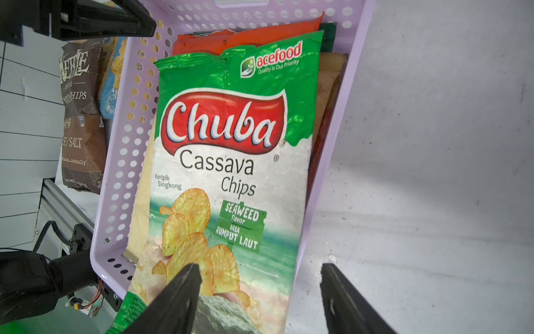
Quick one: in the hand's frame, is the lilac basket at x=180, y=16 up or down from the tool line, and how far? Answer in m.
up: 0.143

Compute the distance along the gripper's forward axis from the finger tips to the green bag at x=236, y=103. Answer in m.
0.118

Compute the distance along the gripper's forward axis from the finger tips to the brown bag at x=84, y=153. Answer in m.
0.261

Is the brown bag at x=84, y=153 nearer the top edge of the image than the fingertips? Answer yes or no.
yes

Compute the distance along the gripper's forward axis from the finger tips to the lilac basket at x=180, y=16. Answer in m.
0.237

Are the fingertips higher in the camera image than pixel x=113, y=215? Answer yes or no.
no

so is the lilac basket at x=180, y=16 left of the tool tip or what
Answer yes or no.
yes

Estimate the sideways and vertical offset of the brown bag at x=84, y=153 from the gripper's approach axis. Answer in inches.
left: 13.2; down: 1.9

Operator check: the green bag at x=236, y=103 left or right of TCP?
left

